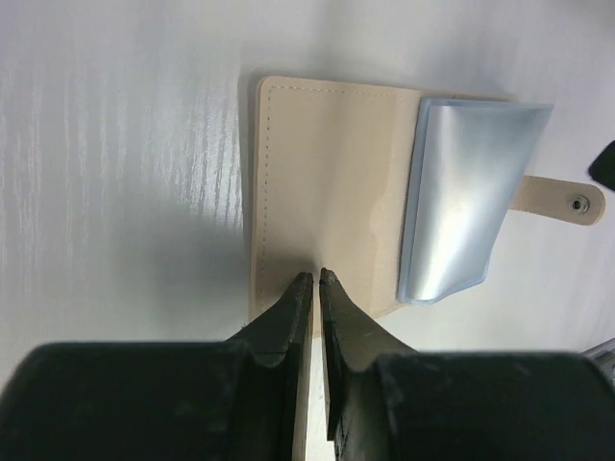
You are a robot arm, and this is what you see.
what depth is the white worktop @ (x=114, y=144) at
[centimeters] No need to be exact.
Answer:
About 10cm from the camera.
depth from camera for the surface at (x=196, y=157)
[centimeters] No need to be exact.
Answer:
11cm, roughly.
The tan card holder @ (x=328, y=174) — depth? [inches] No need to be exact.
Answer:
Approximately 6in.
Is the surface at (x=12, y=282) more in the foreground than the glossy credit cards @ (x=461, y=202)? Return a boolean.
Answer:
True
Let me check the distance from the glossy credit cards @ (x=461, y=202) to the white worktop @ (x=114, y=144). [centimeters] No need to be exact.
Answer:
About 14cm.
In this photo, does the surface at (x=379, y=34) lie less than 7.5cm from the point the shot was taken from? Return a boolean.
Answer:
False
